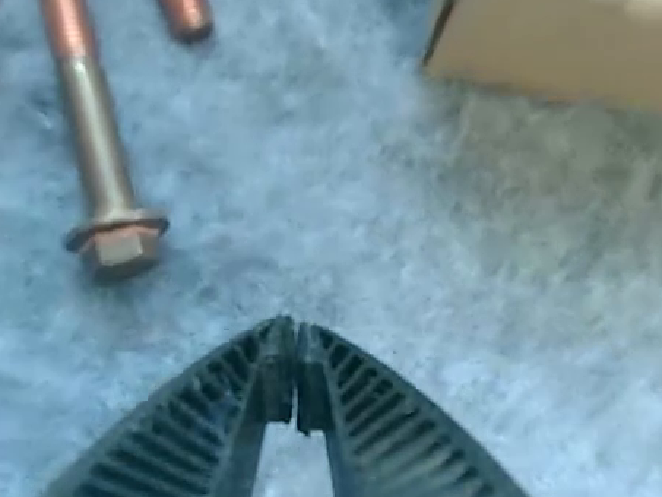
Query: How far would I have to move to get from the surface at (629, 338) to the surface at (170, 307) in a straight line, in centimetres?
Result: ~10.1 cm
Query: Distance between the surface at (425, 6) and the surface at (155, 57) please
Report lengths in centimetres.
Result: ~6.4 cm
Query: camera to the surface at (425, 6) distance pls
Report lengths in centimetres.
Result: ~15.4 cm
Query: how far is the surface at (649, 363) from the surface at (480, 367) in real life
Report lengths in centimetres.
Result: ~3.8 cm
